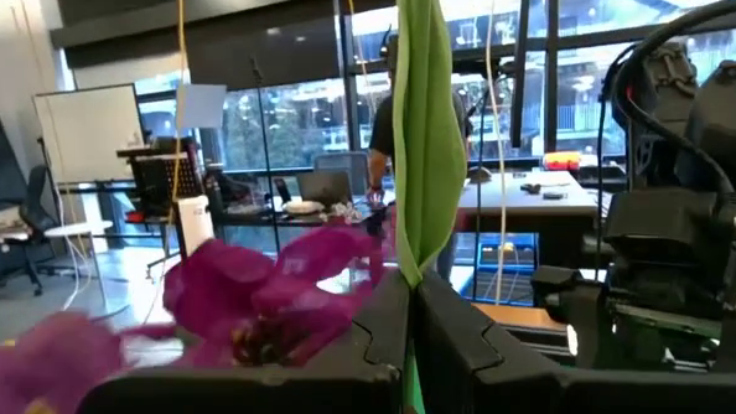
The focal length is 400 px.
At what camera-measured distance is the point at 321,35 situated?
328.2 cm

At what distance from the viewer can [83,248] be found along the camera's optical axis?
3888 millimetres

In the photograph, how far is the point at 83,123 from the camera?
3.698 meters

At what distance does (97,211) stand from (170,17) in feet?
6.385

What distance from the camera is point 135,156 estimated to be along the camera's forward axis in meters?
2.313

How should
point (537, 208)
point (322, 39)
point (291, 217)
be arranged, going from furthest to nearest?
point (322, 39)
point (291, 217)
point (537, 208)

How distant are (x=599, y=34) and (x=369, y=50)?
1.646m

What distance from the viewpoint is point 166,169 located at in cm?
220.1

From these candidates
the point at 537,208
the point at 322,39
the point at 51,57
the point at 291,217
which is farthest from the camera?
the point at 51,57

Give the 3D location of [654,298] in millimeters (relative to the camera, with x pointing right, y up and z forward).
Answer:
(181, -57, 245)

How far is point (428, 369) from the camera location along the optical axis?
0.266 ft

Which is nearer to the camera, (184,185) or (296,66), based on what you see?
(184,185)

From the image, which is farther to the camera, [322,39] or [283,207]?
[322,39]

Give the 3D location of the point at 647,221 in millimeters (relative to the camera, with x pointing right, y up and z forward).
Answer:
(165, -8, 232)

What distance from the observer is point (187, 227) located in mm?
1998

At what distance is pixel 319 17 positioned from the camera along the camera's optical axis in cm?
326.9

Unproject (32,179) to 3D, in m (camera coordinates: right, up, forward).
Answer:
(-3.040, 0.251, 3.663)

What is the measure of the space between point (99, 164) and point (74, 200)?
47.3 centimetres

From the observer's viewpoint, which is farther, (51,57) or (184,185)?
(51,57)

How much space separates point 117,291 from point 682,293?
406.6 centimetres

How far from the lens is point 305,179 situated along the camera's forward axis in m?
2.295

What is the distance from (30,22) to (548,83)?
4689 mm

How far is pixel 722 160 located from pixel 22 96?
509.6 cm
